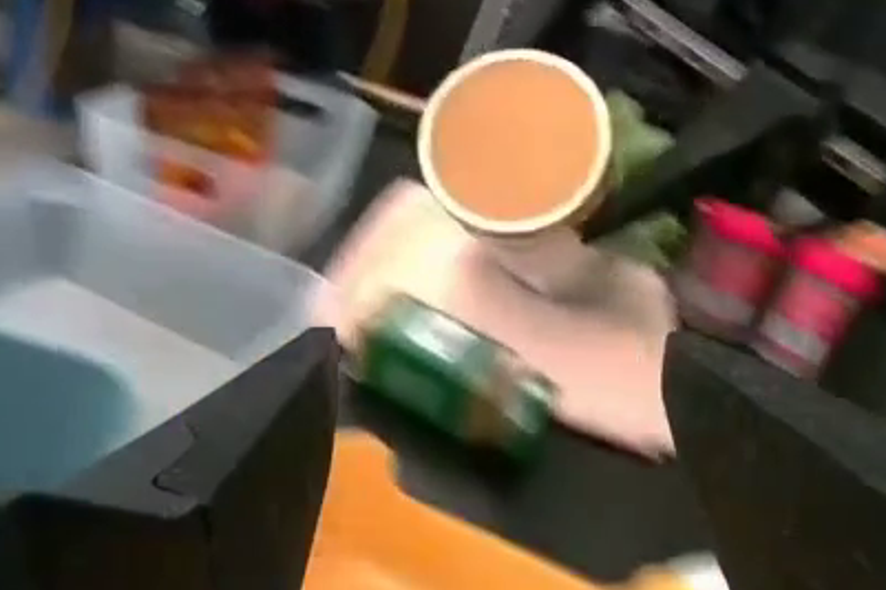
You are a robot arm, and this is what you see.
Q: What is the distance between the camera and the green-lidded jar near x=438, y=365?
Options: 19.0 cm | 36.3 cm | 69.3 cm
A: 36.3 cm
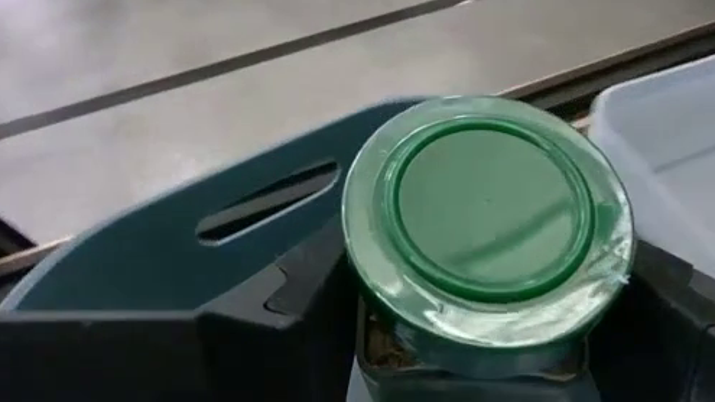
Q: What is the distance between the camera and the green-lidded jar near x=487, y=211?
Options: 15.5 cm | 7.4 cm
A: 7.4 cm
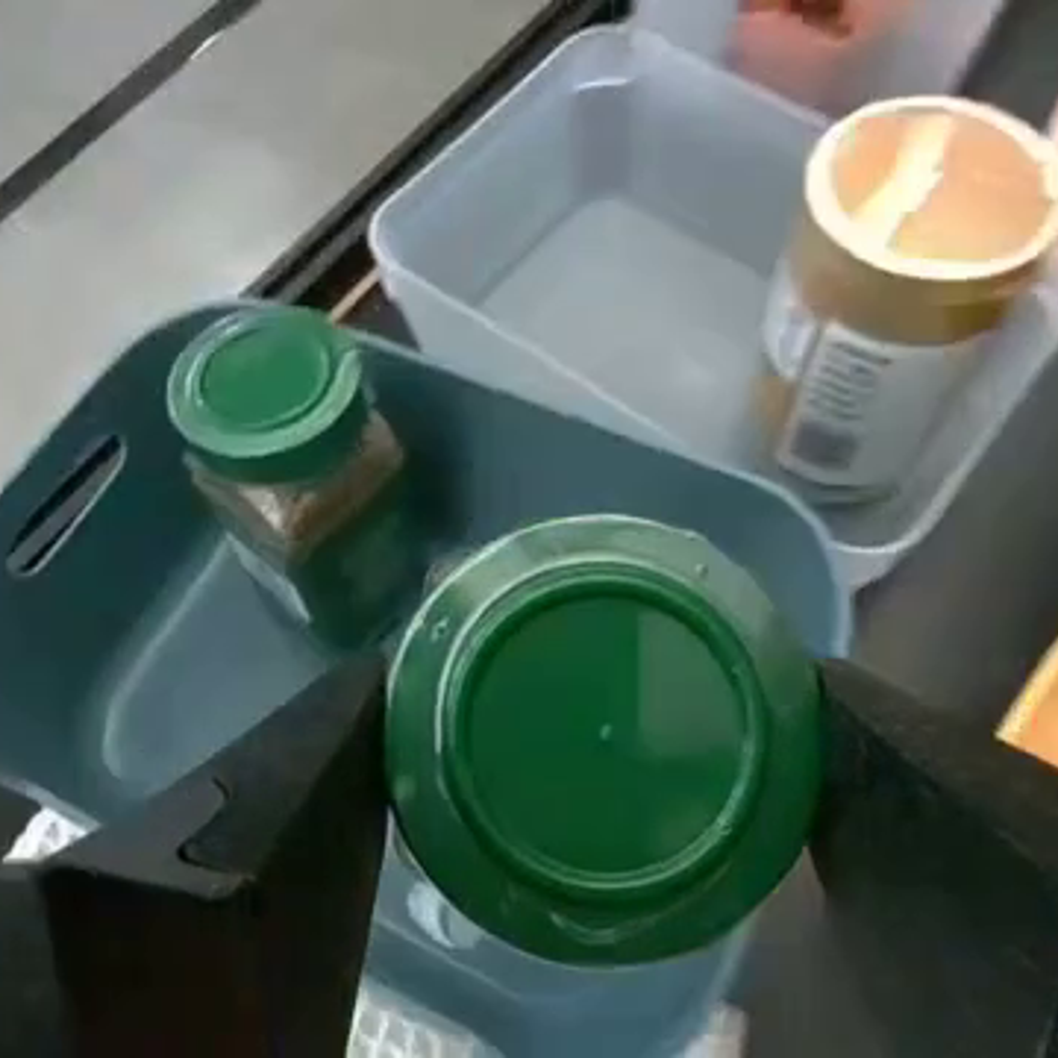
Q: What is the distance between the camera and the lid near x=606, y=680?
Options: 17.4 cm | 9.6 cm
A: 9.6 cm
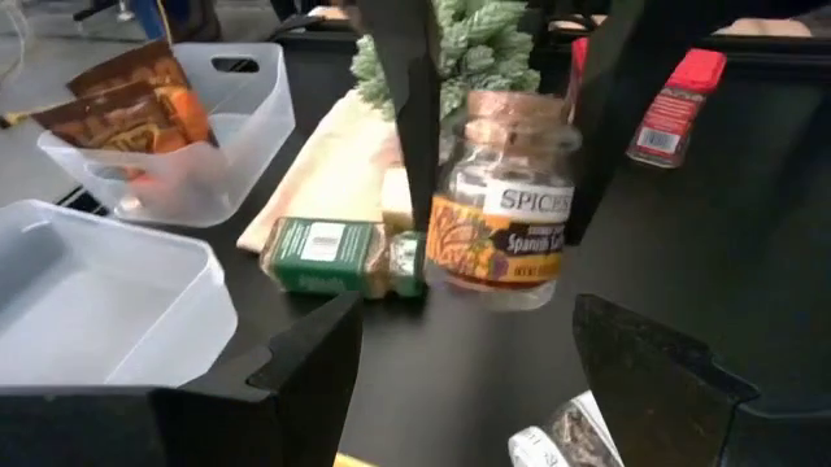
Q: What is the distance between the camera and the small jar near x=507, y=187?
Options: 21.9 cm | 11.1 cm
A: 11.1 cm
